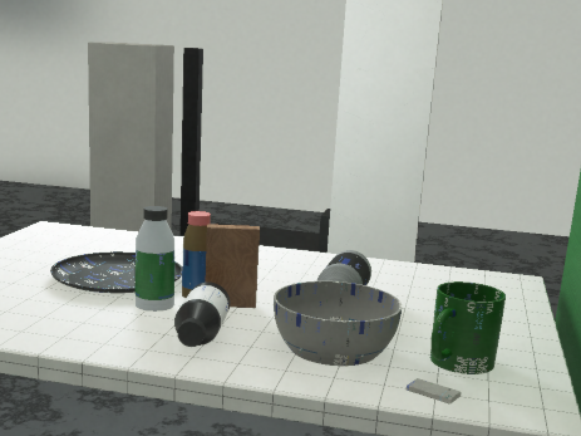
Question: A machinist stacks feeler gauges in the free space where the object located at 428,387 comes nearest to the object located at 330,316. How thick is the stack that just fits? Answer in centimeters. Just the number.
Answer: 6

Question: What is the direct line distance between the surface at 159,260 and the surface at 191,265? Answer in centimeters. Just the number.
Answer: 7

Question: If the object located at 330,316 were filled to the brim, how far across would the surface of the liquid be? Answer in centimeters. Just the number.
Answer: 14

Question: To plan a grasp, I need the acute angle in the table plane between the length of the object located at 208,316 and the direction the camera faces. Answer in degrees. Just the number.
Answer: 4

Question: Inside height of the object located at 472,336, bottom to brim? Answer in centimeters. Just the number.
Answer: 8

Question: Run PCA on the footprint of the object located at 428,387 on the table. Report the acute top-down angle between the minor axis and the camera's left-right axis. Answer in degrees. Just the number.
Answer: 56

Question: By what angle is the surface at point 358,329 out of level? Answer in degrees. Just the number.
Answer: 86

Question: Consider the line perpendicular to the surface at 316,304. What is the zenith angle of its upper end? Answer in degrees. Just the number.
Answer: 73

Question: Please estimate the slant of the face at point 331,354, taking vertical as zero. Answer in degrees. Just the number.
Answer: 30

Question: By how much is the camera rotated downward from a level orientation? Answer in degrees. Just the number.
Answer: 12

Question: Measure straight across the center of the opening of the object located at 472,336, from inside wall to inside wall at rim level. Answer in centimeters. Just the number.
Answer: 7

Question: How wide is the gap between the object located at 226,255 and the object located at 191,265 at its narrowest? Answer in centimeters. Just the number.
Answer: 1

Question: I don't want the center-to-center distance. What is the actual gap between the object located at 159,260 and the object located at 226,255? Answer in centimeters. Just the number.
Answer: 4

